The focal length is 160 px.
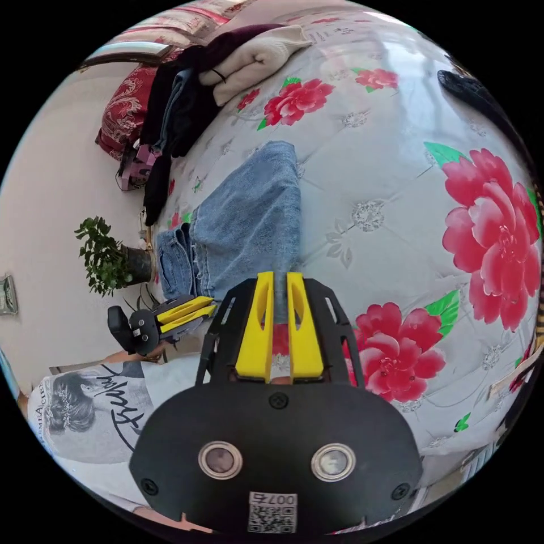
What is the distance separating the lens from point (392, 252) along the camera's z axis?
0.136 m

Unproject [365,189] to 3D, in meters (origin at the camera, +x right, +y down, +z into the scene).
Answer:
(0.108, -0.099, 0.146)

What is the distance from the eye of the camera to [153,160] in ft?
2.072

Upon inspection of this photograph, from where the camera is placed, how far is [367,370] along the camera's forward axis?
158 millimetres

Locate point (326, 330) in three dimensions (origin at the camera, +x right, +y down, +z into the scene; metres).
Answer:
(0.028, 0.026, 0.073)

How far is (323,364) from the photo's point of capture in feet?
0.198

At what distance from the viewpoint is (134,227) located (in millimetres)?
942

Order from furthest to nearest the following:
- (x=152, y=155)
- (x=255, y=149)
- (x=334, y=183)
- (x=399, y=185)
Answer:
(x=152, y=155) → (x=255, y=149) → (x=334, y=183) → (x=399, y=185)

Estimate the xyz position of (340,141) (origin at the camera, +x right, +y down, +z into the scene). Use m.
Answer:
(0.092, -0.177, 0.151)

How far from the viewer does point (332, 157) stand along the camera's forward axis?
164mm

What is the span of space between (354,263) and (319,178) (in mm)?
119

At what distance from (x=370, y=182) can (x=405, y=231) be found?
0.067 m

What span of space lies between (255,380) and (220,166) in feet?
1.409

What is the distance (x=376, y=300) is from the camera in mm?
149

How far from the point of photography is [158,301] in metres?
0.757

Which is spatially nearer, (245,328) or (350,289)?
(245,328)

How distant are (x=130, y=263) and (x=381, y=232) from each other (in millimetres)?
959

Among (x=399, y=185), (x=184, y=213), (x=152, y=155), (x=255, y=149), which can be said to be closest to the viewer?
(x=399, y=185)

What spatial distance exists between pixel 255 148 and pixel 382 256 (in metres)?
0.293

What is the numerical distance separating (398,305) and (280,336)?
0.173 m

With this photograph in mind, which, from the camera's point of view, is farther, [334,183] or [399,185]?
[334,183]

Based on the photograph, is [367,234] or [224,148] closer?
[367,234]

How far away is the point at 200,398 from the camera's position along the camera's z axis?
4.3 centimetres
